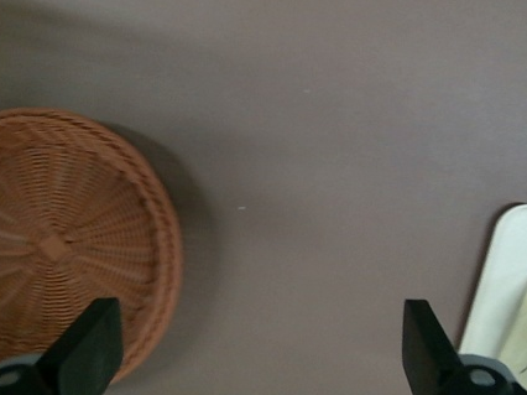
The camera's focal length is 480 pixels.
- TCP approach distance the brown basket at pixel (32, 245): 13.3 inches
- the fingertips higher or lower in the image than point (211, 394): Higher
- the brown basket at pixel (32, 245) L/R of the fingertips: Left
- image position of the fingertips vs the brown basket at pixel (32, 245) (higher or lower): Lower
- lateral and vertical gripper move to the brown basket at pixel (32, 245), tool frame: 10.8 inches to the left, then 4.1 inches down
